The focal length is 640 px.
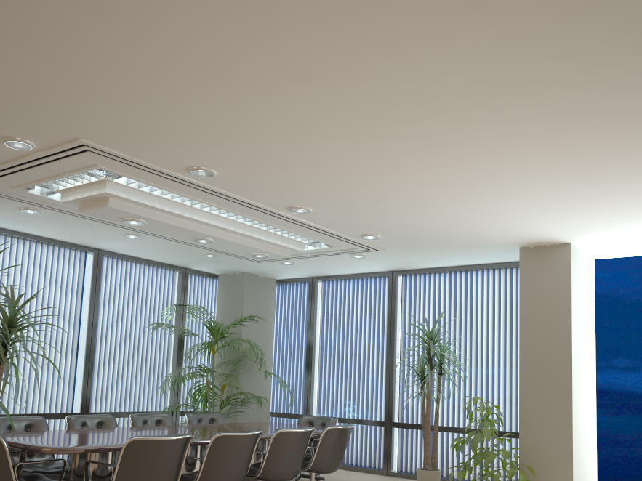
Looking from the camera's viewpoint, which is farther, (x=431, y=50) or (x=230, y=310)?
(x=230, y=310)

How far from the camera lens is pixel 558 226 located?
6.72 meters

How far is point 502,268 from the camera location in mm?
8833

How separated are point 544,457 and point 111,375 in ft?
19.3

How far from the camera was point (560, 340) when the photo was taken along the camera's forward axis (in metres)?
7.27

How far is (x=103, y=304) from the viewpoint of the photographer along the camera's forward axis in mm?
9097

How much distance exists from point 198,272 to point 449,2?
8.08 meters

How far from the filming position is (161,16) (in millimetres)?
3159

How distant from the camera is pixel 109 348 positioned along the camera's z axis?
29.8 feet

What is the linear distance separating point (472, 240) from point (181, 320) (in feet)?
15.9

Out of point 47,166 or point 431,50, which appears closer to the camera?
point 431,50

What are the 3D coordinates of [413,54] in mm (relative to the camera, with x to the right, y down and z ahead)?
(477, -953, 3418)

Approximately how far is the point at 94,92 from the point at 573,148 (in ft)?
10.6

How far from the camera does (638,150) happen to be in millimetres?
4586

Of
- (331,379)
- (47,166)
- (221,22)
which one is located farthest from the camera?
(331,379)

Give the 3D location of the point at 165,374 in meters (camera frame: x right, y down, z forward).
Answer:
(-2.42, 2.08, 9.81)

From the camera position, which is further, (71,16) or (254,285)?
(254,285)

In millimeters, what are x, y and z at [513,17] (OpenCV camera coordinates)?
(884, -1017, 3056)

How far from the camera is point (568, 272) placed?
24.2 feet

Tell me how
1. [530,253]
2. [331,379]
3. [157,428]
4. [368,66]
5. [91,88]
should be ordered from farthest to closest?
[331,379] → [530,253] → [157,428] → [91,88] → [368,66]

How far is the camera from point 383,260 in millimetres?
8945

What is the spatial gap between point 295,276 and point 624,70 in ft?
24.9

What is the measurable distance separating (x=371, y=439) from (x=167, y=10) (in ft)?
25.5
